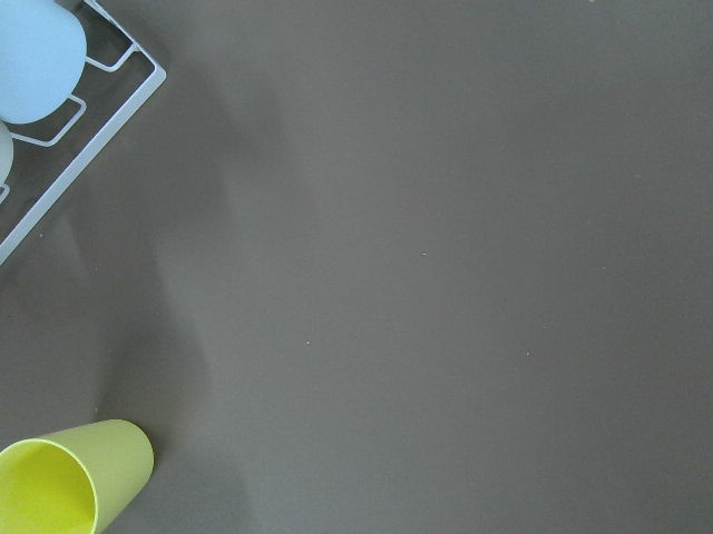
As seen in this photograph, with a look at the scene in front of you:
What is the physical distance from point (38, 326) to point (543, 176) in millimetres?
377

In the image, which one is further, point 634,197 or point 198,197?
point 198,197

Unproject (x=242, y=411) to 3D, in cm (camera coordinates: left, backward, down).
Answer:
(8.1, -36.4, 9.9)

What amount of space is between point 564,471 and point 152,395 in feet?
0.943

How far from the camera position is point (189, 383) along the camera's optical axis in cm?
37.0

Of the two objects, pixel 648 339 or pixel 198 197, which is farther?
pixel 198 197

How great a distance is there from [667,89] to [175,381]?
1.263 feet

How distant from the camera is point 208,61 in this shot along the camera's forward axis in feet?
1.219

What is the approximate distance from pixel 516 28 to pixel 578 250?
153 millimetres

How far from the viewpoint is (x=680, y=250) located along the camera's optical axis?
0.329 meters

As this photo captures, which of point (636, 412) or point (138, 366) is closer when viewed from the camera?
point (636, 412)

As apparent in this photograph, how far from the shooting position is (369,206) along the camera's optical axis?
13.98 inches

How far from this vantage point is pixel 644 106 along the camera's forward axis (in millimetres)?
333

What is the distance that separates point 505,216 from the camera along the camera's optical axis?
13.52 inches

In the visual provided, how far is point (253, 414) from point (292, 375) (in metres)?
0.039

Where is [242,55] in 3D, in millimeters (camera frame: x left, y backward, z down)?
(82, -368, -153)

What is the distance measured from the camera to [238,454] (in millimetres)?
364

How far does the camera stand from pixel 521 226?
13.46 inches

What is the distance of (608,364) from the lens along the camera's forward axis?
1.095ft

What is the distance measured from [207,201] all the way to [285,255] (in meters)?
0.069

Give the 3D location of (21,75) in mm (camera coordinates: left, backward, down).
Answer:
(185, -284, -108)
